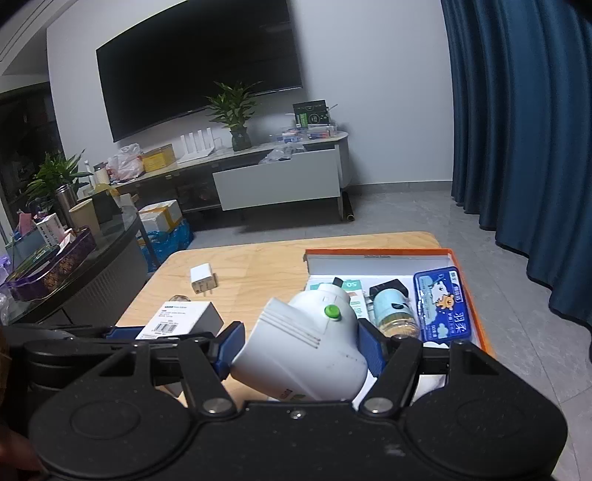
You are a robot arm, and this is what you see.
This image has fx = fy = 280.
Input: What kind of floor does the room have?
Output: Grey tile floor
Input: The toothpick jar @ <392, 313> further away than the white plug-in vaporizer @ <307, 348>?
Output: Yes
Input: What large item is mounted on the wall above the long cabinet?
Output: A black flat-screen TV
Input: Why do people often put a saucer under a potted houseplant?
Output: It catches the extra water that drains out of the pot.
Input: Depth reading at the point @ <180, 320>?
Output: Around 19.0 centimetres
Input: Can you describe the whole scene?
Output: A black gripper with blue pads holds a white device with a green button over a light wooden table. An open box on the table holds several small items, including a blue one with cartoon pictures. Behind it are a cluttered cabinet, potted plants, a wall-mounted screen and a dark blue curtain.
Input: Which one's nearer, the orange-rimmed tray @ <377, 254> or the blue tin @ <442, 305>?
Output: The blue tin
